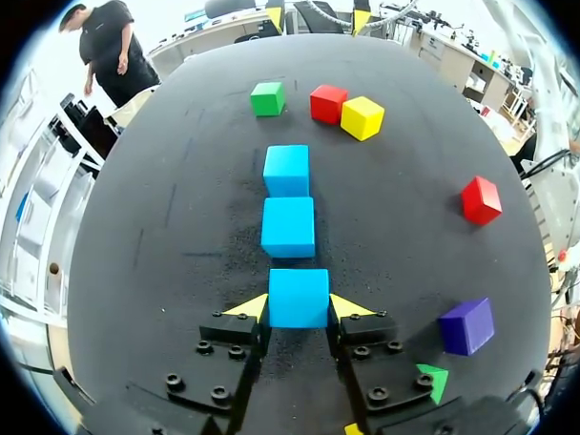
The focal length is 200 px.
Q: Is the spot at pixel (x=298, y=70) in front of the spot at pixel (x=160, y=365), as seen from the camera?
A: no
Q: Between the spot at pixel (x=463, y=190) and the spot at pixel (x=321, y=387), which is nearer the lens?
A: spot at pixel (x=321, y=387)
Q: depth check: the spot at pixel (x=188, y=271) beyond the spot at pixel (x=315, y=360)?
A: yes
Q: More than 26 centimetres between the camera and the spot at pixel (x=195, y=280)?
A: no
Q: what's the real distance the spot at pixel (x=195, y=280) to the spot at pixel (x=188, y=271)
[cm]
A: 1.0
